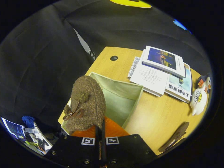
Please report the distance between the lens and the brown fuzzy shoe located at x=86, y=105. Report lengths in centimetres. 11.2
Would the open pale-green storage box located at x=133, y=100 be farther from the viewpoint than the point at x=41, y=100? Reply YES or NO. NO.
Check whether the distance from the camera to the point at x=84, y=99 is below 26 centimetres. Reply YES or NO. YES.
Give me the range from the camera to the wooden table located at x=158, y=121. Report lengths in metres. 0.275
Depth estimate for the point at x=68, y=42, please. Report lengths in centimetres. 56.9
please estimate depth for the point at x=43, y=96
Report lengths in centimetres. 54.5
